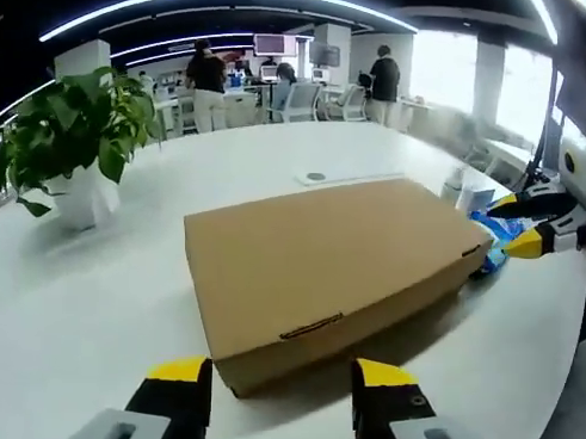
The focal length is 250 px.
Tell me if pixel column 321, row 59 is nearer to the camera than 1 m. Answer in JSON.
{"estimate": false}
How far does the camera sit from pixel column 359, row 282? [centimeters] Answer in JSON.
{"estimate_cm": 16.7}
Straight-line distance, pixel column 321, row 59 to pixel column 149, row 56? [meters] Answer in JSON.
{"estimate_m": 4.669}
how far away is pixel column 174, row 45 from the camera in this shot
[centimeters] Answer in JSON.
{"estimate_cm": 472.6}
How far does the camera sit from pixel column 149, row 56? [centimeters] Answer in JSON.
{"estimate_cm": 462.3}
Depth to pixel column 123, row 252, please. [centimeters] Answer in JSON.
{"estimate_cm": 31.8}
